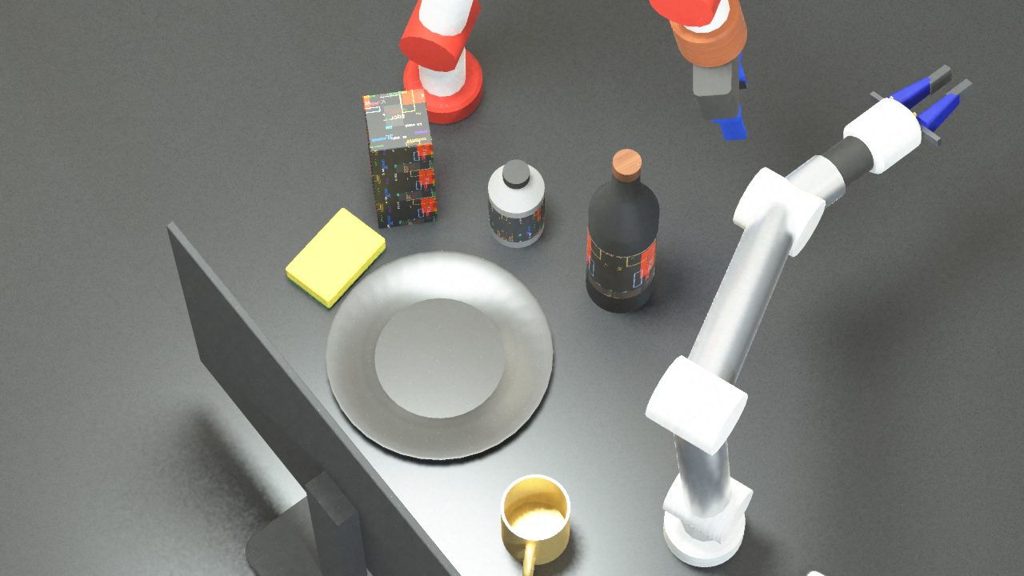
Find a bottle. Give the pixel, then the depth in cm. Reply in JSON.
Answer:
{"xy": [516, 204], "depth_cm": 335.5}

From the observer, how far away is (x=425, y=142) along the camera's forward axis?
3281 millimetres

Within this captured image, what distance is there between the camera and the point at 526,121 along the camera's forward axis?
11.513 feet

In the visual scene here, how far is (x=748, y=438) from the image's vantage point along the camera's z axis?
3.346 metres

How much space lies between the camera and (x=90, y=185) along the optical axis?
3479mm

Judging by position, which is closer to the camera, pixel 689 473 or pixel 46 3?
pixel 689 473

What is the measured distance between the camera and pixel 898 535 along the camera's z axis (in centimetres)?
329.9

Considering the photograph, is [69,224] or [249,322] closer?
[249,322]

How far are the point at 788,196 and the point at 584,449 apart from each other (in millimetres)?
408

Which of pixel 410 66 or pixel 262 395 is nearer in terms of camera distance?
pixel 262 395

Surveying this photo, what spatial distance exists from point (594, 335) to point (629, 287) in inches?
3.25

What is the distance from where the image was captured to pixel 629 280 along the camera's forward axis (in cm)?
333.0

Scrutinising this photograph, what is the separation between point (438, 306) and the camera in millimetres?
3409

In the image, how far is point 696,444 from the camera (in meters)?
2.830

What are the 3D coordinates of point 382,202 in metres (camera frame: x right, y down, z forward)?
(-0.145, -0.096, 3.392)

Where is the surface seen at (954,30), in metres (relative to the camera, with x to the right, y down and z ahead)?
(0.516, -0.300, 3.555)

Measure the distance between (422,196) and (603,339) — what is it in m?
0.257

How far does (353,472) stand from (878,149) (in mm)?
663

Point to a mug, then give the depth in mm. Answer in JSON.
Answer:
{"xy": [535, 521], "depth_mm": 3304}
